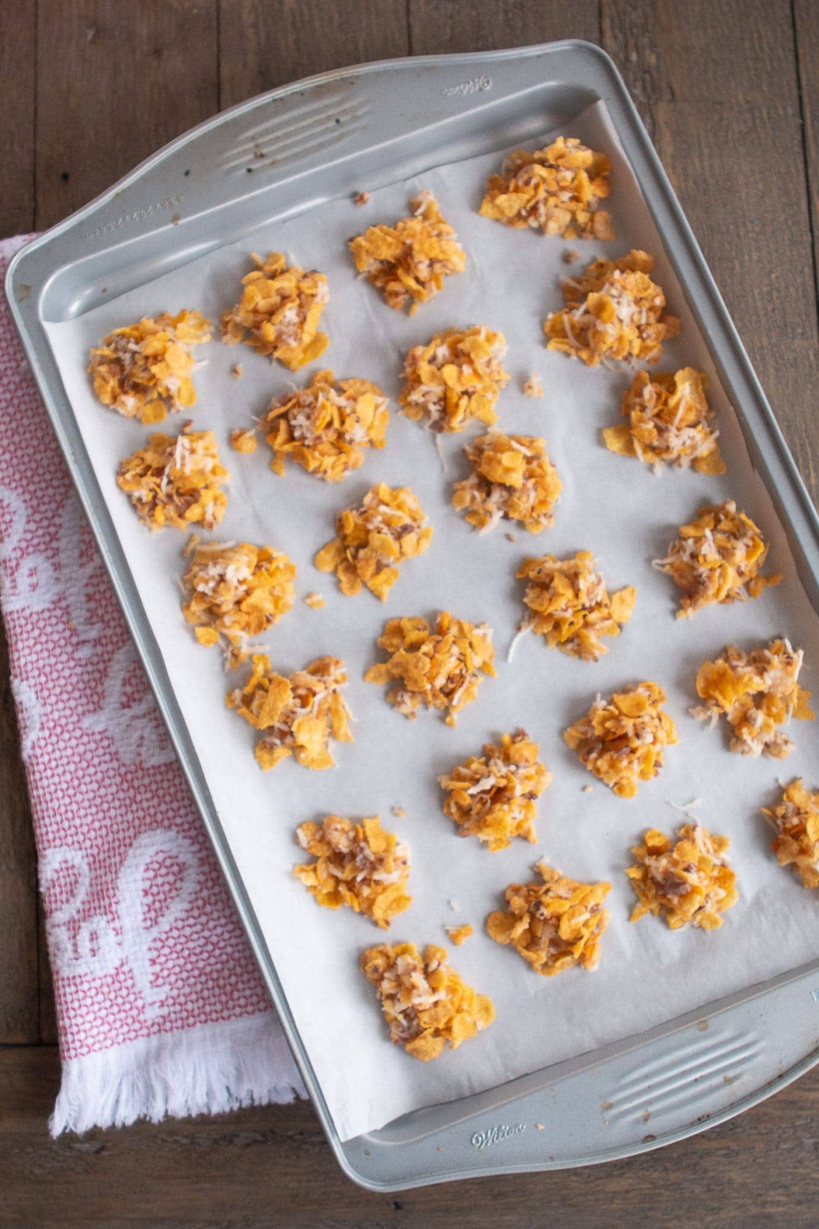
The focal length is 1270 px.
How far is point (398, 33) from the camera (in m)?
0.614
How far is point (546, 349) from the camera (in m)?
0.577
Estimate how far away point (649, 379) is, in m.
0.567
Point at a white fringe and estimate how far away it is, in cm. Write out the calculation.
Location: (179, 1076)
Edge pixels: (57, 1100), (290, 1054)
Size in pixels = sqrt((290 - 57)^2 + (1100 - 1054)^2) = 237 px
True size: about 10.8 cm
Distance from the camera = focal length * true size / size in pixels = 1270 * 10.8 / 237 = 57.9 cm
